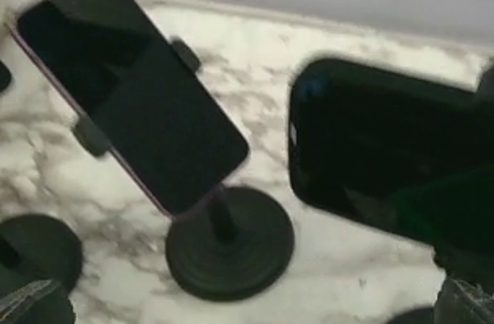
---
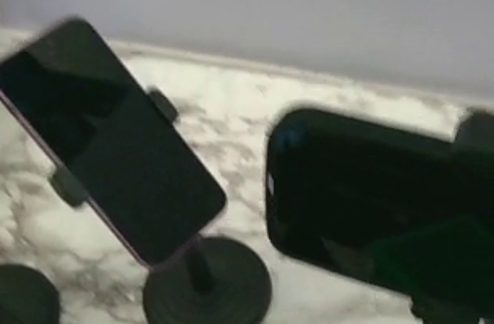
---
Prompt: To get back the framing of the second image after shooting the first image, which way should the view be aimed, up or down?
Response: Up.

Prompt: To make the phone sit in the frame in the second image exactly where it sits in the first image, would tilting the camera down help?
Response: Yes.

